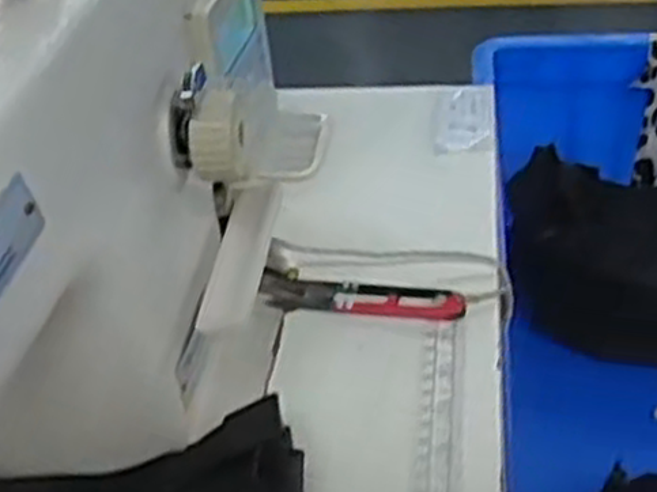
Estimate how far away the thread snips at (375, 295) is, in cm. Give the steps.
Opposite edges: (258, 287), (464, 313)
Physical span ≈ 10.9 cm
Span in pixels = √((464 − 258)² + (313 − 287)²) = 208 px
Focal length ≈ 1020 px
Distance from the camera = focal length × physical span / span in pixels = 1020 × 10.9 / 208 = 53.5 cm
